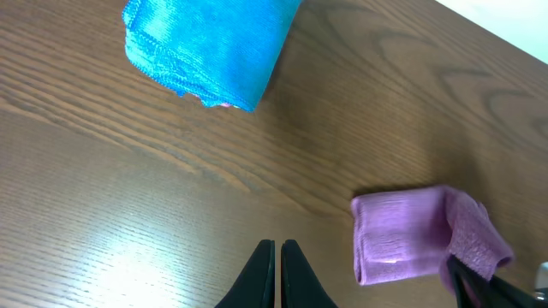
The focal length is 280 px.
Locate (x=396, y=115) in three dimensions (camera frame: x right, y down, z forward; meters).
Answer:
(0.166, -0.053, 0.383)

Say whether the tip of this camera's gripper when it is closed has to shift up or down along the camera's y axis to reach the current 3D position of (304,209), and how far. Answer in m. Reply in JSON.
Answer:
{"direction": "down", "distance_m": 0.034}

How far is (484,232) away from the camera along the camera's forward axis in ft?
0.912

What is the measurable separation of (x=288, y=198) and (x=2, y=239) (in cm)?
29.3

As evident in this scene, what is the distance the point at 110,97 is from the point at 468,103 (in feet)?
1.583

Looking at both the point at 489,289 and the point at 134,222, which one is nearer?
the point at 489,289

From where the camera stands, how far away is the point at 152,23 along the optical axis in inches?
8.71

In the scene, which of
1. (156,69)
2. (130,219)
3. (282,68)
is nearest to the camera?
(156,69)

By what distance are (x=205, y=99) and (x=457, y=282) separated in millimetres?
311

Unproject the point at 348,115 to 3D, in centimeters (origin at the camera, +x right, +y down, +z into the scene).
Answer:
(9.5, -5.1, 36.6)

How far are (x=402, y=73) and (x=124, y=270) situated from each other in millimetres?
426

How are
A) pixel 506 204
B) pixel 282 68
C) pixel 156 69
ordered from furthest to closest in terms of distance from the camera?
pixel 506 204, pixel 282 68, pixel 156 69

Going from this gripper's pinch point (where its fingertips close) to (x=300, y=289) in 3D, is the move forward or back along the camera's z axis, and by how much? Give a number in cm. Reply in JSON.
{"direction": "back", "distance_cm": 3.4}

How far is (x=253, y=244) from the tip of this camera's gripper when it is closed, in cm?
24.5

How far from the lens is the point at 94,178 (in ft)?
0.960

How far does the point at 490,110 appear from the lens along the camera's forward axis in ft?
1.386

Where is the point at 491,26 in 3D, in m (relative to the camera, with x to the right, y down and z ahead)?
(0.334, -0.198, 0.428)

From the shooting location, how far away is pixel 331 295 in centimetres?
34.7

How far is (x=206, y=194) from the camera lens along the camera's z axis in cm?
31.8

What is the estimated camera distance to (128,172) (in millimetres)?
301

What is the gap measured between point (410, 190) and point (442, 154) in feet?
0.250

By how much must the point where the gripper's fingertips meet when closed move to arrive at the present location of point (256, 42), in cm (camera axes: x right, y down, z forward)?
(-1.8, -14.0, 16.7)

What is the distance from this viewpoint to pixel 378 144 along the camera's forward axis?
37.4 cm

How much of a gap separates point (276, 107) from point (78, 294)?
0.966 feet

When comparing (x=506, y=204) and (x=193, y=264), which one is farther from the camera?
(x=506, y=204)

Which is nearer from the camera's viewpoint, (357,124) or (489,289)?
(489,289)

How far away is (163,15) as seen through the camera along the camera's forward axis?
223 mm
